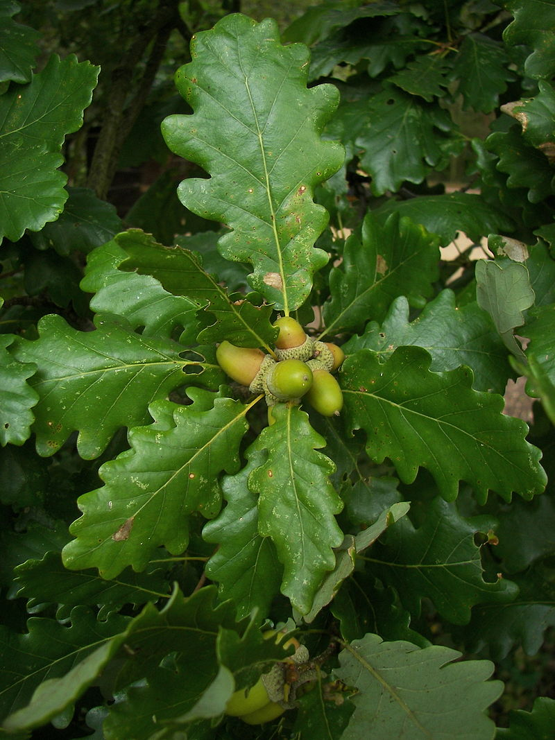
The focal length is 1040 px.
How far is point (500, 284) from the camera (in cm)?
36.5
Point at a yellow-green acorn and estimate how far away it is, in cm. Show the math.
Pixel: (239, 362)
Endpoints: (216, 349), (257, 371)
Apparent span = sqrt((257 - 216)^2 + (371 - 349)^2) = 47 px
Real span ≈ 1.7 cm
Distance from the camera = focal length * real span / apparent span = 1040 * 1.7 / 47 = 37.6 cm
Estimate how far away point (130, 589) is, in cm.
39.1
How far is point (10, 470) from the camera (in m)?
0.413
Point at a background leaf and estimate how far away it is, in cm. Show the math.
Pixel: (257, 152)
Endpoints: (231, 17), (286, 312)
Apparent span = sqrt((286 - 231)^2 + (312 - 17)^2) = 300 px
Real span ≈ 11.1 cm
Distance from the camera = focal length * real span / apparent span = 1040 * 11.1 / 300 = 38.5 cm
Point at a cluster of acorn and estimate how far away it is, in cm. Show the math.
Pixel: (288, 369)
Endpoints: (216, 353), (337, 383)
Apparent span = sqrt((337 - 216)^2 + (383 - 353)^2) = 125 px
Real span ≈ 4.5 cm
Distance from the camera = focal length * real span / apparent span = 1040 * 4.5 / 125 = 37.4 cm
